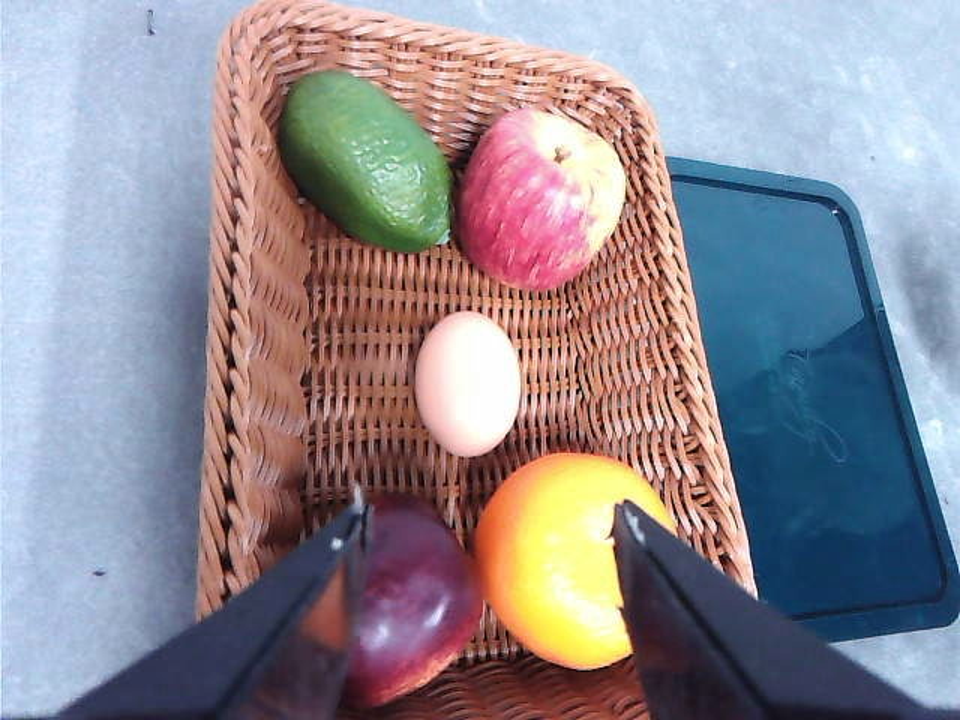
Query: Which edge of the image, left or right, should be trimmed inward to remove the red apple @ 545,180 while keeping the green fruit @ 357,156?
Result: Right.
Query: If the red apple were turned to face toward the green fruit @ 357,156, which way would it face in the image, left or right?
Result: Left.
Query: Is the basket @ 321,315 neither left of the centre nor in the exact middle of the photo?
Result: No.
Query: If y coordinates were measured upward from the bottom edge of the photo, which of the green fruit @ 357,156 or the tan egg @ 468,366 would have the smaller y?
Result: The tan egg.
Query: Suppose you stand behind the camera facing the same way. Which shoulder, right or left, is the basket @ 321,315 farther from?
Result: Right.
